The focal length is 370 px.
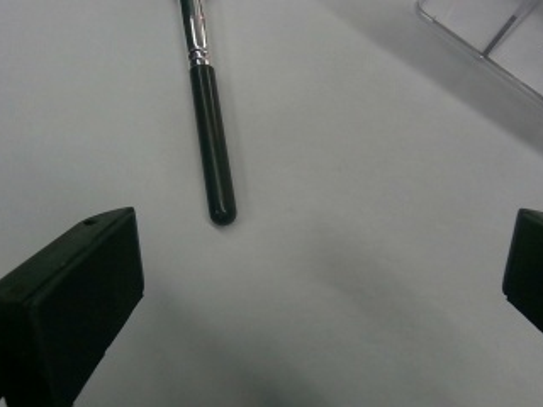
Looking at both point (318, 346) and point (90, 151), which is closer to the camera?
point (318, 346)

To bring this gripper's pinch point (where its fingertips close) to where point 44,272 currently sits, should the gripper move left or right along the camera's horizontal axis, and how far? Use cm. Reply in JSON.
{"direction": "left", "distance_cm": 5.2}

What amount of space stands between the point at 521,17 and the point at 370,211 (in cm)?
12.2

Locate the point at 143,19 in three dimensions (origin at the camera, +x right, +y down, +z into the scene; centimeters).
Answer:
(-6.6, -9.5, 19.2)

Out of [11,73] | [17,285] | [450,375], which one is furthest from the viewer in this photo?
[11,73]

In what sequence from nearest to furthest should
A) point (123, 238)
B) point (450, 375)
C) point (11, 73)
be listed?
point (123, 238) < point (450, 375) < point (11, 73)

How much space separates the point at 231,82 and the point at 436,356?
15.3 cm

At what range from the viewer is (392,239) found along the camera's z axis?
0.158 meters

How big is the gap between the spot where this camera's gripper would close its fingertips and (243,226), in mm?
58

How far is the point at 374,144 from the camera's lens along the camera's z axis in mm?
167

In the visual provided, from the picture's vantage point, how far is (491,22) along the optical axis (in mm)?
172

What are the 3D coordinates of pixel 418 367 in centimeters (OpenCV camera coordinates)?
(5.9, 6.6, 14.6)

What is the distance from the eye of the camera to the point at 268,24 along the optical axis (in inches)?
7.30

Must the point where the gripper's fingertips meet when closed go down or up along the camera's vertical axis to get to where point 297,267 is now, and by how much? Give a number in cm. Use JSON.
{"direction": "down", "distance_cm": 2.1}

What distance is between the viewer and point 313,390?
14.7 centimetres

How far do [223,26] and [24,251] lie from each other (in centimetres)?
14.2

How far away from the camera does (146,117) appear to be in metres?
0.179

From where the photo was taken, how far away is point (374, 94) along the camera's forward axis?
0.173 m

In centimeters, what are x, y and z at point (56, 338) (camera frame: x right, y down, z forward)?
(-3.6, 2.2, 6.3)

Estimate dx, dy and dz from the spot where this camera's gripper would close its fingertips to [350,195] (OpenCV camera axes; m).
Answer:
(0.022, -0.010, 0.051)

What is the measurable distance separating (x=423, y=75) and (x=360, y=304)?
112mm

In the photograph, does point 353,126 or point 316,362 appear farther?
point 353,126

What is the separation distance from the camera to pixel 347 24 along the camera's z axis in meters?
0.182

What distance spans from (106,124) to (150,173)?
34 mm

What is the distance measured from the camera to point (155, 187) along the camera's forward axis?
17.1cm

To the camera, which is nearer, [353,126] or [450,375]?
[450,375]

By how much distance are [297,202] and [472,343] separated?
0.304 ft
